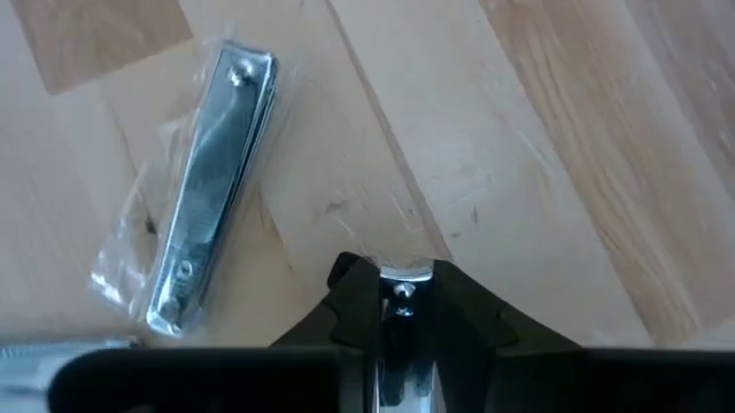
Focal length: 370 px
Question: What distance is the point at column 596, row 48 from the camera at? Roughly is fine.
Answer: approx. 112 millimeters

Question: What distance is the point at column 504, row 83 from the camera at? Roughly is fine.
Answer: approx. 110 millimeters

Question: What distance is the point at column 477, row 133 from the camera at? Roughly is fine.
Answer: approx. 108 millimeters

Question: What distance is the point at column 427, row 168 from the camera at? Roughly is fine.
Answer: approx. 107 millimeters

Question: What distance is the point at column 642, row 227 from the camera at? Roughly is fine.
Answer: approx. 109 millimeters

